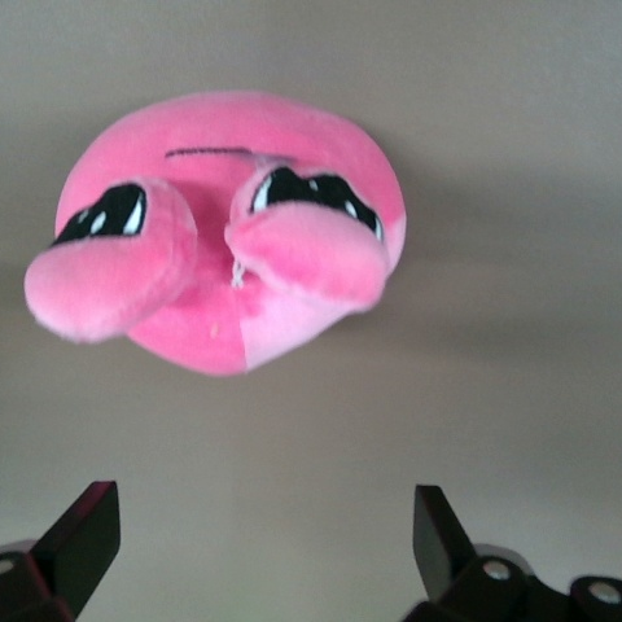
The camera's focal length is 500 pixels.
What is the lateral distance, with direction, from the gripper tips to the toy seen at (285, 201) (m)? It's 0.005 m to the right.
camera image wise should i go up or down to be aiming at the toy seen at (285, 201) It has to go up to point at the toy seen at (285, 201).
